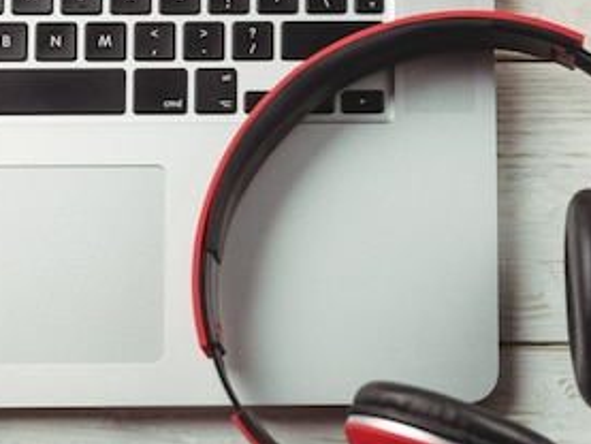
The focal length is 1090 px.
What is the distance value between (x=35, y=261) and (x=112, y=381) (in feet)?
0.23

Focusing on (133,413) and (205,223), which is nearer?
(205,223)

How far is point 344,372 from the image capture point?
0.53 m

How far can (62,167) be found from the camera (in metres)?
0.56

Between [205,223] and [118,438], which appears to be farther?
[118,438]

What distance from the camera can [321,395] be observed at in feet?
1.76

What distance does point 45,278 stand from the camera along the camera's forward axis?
554 millimetres

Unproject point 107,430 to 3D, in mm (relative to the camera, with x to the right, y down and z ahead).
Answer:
(-97, 108, 585)

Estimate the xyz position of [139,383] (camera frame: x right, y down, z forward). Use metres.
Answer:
(-0.08, 0.08, 0.55)

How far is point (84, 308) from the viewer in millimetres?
550

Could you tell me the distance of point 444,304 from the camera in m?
0.53

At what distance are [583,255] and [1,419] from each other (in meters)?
0.32

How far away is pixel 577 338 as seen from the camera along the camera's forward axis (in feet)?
1.59

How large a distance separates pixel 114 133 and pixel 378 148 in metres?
0.13

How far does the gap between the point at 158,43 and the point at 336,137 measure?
0.33 ft

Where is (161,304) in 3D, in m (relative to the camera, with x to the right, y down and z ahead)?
(-0.07, 0.04, 0.55)

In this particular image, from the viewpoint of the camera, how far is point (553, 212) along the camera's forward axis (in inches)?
22.5

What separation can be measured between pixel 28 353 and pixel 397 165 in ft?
0.67

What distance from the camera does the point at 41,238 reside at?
1.83 ft

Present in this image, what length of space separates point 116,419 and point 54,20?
0.68 ft
